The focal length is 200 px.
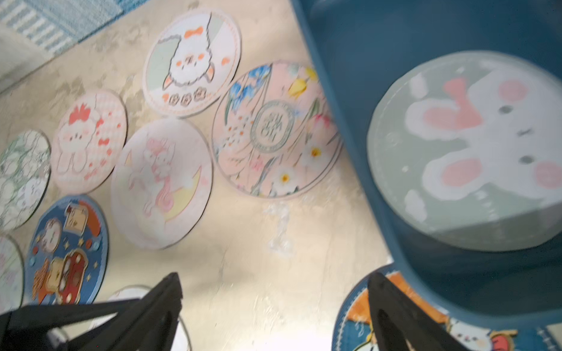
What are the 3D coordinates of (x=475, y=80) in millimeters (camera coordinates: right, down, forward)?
(195, -89, 207)

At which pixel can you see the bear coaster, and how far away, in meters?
[357,314], 0.203 meters

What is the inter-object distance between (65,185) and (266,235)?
37.3 centimetres

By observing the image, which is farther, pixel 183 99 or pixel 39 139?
pixel 39 139

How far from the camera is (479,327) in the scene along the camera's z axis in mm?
121

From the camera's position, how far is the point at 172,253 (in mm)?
267

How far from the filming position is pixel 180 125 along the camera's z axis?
0.30m

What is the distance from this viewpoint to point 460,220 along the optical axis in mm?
194

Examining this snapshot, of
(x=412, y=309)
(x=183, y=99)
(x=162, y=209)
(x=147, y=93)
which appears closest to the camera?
(x=412, y=309)

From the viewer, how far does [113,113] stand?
338mm

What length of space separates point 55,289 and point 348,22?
555mm

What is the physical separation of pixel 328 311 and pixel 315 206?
10.0 centimetres

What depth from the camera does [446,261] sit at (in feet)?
0.63

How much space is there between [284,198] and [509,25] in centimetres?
28.6

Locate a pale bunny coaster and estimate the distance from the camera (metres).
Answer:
[473, 150], 0.199 metres

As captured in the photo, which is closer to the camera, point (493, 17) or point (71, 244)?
point (493, 17)

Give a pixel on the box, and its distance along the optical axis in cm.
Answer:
(380, 57), 23.6 cm

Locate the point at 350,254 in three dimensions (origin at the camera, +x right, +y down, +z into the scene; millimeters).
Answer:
(72, 77, 214)

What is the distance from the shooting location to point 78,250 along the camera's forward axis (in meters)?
0.31

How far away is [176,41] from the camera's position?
13.00 inches
